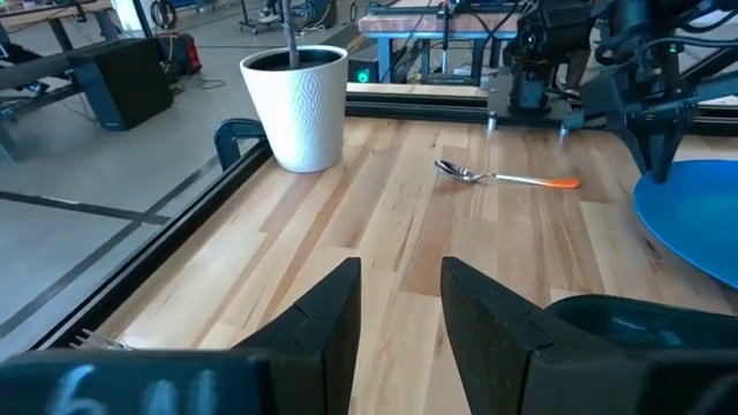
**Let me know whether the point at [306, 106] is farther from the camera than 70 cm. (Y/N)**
N

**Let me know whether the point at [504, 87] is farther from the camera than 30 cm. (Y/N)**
Y

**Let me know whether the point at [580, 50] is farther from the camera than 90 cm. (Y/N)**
N

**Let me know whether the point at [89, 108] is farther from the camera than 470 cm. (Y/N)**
N

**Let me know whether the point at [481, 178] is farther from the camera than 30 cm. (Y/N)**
Y

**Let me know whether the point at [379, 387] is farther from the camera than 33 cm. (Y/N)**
N

